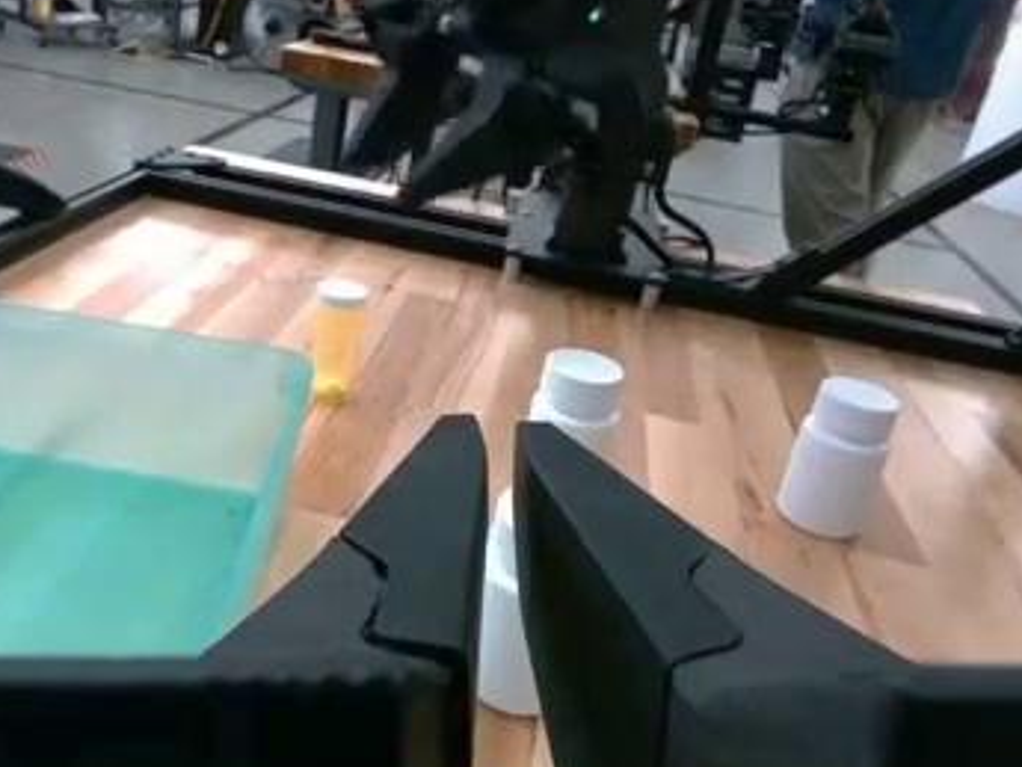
Q: If pixel rows were numbered from the bottom of the photo upward, which of the small yellowish bottle at column 342, row 294 or the white bottle at column 836, row 463 would sit on a higher-numbered row?
(1) the white bottle
(2) the small yellowish bottle
A: 2
Q: If this photo were flipped upside down, would the small yellowish bottle at column 342, row 294 appear below the white bottle at column 836, row 463?
(1) no
(2) yes
A: 2
Q: If this photo were rotated 90 degrees clockwise, would the white bottle at column 836, row 463 be above or below the small yellowish bottle at column 342, row 294?
(1) above
(2) below
A: 2
Q: In an unmirrored copy of the camera image, which side of the white bottle at column 836, row 463 would the small yellowish bottle at column 342, row 294 appear on: left or right?
(1) right
(2) left
A: 2
